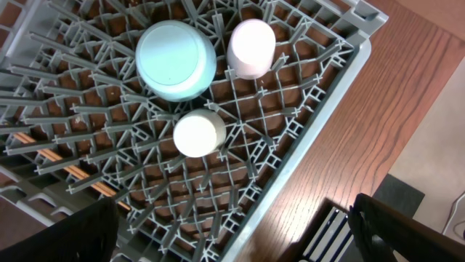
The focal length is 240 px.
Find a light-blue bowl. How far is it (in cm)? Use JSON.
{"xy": [175, 50], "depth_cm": 31.8}
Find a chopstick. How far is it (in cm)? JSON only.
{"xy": [78, 173], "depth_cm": 41.3}
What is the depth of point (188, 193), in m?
0.420
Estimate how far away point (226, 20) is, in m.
0.400
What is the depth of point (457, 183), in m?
1.178
